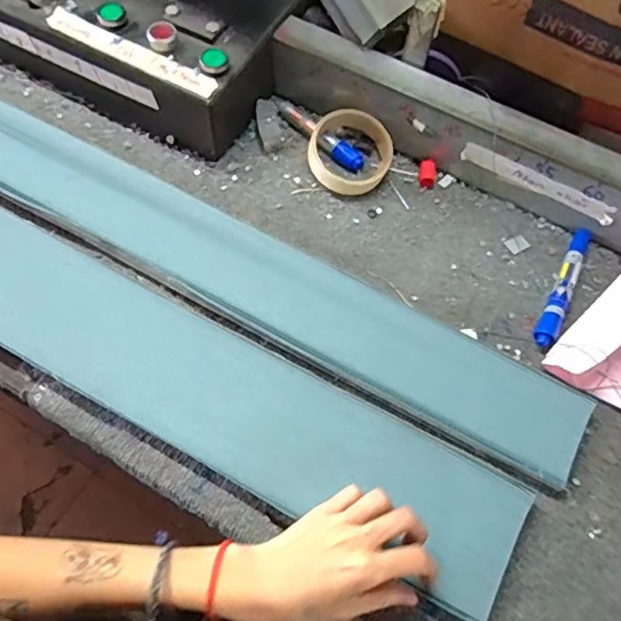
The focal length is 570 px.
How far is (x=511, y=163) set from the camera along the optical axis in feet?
1.802

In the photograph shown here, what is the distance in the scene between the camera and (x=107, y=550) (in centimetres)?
37.8

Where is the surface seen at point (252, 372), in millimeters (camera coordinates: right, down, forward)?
(-49, 53, 488)

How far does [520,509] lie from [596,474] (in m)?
0.089

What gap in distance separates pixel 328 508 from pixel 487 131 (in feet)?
1.219

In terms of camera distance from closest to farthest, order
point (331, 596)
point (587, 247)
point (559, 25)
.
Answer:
point (331, 596)
point (559, 25)
point (587, 247)

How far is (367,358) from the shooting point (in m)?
0.502

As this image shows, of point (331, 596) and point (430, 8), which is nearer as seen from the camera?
point (331, 596)

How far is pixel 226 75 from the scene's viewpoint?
21.45 inches

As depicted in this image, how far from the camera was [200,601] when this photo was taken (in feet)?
1.204

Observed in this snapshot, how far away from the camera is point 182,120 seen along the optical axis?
1.884 ft

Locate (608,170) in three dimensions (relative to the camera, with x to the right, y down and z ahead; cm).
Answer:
(27.1, -12.7, 52.0)

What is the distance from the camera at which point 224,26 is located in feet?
1.878

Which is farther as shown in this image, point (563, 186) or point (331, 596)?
point (563, 186)

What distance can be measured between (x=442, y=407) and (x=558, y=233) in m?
0.237

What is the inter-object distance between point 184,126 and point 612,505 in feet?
1.708

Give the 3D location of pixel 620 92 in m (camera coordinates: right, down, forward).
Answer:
(0.295, -0.207, 0.544)

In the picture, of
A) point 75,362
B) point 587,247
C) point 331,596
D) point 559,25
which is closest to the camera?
point 331,596

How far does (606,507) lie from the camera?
0.465m

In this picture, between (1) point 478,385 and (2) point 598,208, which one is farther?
(2) point 598,208

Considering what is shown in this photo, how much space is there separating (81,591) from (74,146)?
1.353 ft

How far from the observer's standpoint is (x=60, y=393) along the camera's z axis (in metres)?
0.489

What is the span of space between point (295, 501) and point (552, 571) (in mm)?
206
